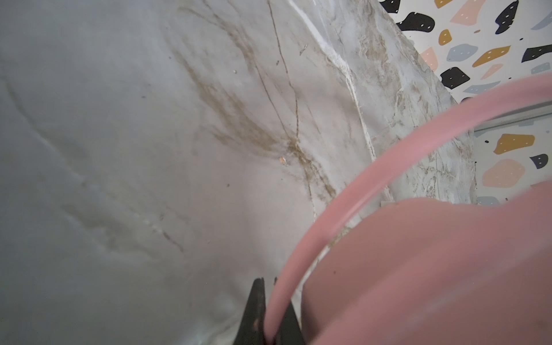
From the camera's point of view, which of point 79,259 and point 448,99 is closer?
point 79,259

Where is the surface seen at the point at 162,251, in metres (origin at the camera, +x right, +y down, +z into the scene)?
(-0.051, 0.030, 0.089)

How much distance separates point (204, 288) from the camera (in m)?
0.098

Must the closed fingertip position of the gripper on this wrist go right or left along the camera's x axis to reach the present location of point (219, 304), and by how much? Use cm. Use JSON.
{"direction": "left", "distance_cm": 2.7}

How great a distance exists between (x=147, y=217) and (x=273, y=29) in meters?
0.137

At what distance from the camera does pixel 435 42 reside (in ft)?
0.979

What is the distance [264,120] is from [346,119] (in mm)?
88

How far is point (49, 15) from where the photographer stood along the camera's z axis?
7.6 centimetres

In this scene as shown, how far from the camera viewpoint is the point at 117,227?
0.267 feet

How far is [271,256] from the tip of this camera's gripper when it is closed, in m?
0.027

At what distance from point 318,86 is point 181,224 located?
0.450 feet

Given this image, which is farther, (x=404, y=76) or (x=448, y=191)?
(x=448, y=191)

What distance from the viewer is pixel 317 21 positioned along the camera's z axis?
0.163 metres

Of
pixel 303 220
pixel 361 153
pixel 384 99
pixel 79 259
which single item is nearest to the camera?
pixel 79 259

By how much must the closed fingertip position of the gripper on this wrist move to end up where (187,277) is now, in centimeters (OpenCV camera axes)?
(-4.0, -0.7, 0.0)

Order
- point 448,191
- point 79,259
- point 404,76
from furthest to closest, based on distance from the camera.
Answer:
point 448,191 → point 404,76 → point 79,259

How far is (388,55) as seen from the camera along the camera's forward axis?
0.227 m

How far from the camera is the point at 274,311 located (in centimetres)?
6.1

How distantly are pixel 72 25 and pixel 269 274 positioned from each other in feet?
0.471

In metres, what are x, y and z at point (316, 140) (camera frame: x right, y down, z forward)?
(0.034, -0.029, 0.150)

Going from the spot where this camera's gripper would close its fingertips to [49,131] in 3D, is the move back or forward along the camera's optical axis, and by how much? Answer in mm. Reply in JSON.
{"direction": "back", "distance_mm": 21}

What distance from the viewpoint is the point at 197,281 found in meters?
0.096

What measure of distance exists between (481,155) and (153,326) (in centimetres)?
64.2

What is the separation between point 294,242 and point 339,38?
175 millimetres

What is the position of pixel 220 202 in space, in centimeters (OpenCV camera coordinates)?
(-2.8, 1.1, 10.6)

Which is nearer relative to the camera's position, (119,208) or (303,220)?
(119,208)

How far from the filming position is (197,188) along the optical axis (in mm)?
100
